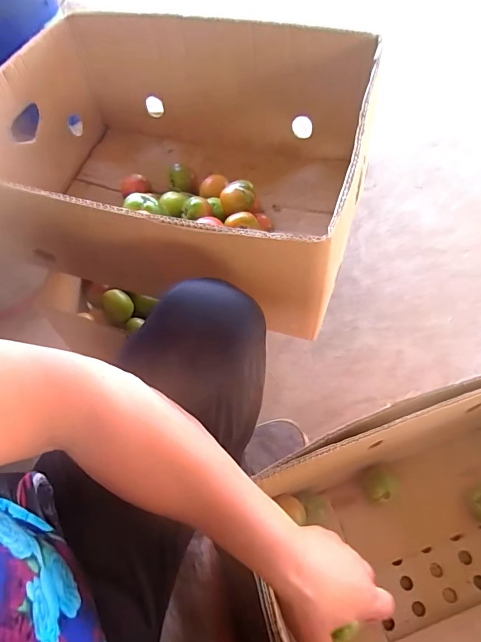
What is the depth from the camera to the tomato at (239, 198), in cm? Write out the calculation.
Edges: (218, 197), (256, 197)
Physical span parallel to the image plane ~ 5.4 cm
Span in the image = 256 - 218 = 38 px
Focal length ~ 400 px
Depth = focal length * physical span / span in the image = 400 * 5.4 / 38 = 56.8 cm
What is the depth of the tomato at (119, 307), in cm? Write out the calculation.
Edges: (118, 289), (118, 325)
Physical span parallel to the image plane ~ 6.5 cm
Span in the image = 325 - 289 = 36 px
Depth = focal length * physical span / span in the image = 400 * 6.5 / 36 = 72.2 cm
